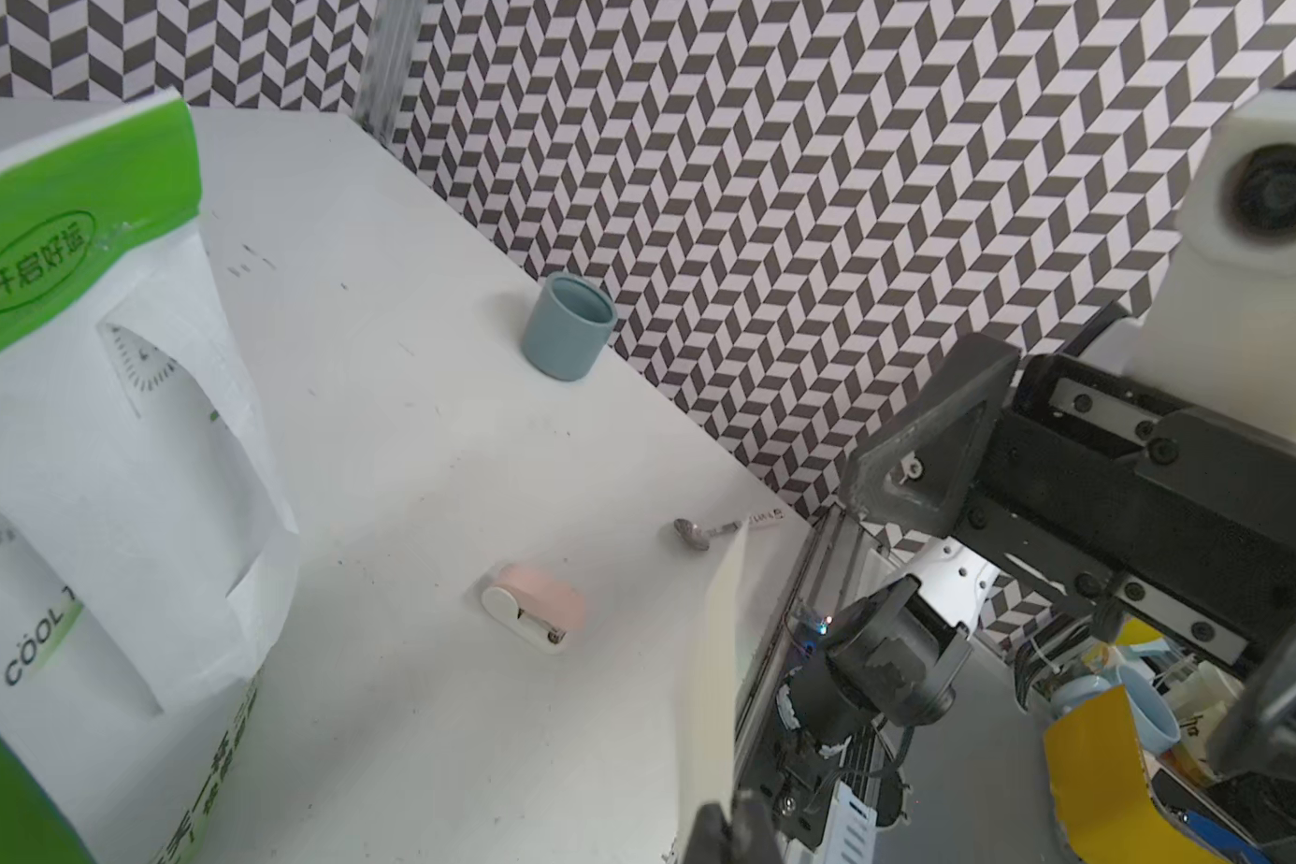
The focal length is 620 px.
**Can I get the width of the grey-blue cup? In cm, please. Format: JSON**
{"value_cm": 7.3}

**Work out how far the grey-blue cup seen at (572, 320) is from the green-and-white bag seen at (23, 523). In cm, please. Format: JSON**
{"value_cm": 47.1}

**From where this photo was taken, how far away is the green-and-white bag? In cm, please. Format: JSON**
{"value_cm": 13.7}

